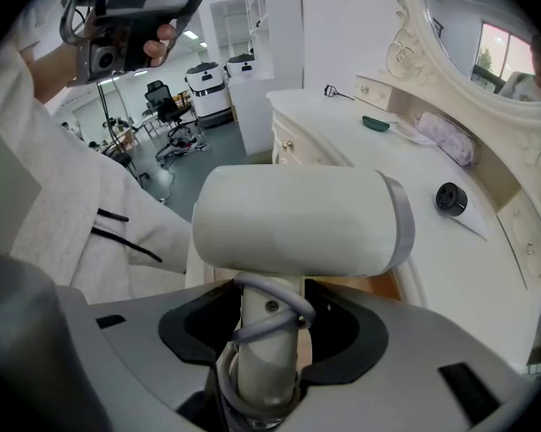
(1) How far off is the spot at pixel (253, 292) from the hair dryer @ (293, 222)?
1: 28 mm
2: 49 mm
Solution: 2
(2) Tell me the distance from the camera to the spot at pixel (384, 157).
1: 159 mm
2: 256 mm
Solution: 1
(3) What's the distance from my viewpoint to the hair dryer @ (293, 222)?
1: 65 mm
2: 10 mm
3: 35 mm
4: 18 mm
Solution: 1
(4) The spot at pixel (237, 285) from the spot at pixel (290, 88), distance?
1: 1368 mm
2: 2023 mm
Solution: 1
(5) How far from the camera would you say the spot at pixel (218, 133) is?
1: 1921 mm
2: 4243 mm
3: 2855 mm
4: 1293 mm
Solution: 1
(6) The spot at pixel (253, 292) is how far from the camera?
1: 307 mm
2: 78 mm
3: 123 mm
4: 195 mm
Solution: 2
